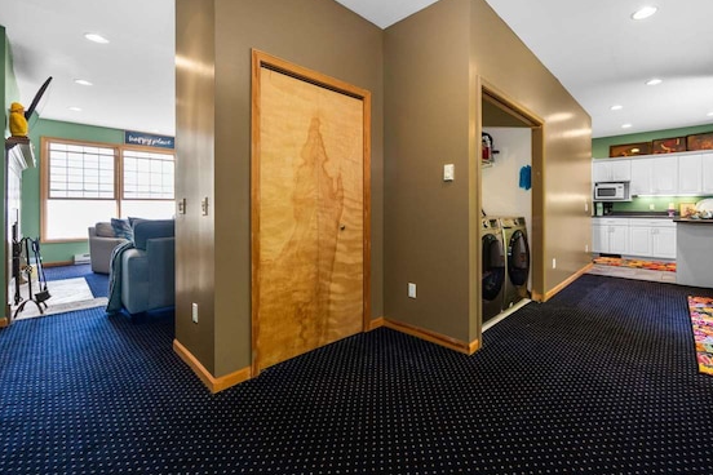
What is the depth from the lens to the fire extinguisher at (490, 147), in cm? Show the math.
Opposite edges: (488, 132), (488, 162)
Real span across the view ≈ 36.1 cm
Apparent span = 162 - 132 = 30 px
Focal length ≈ 330 px
Depth = focal length · real span / apparent span = 330 · 36.1 / 30 = 397.1 cm
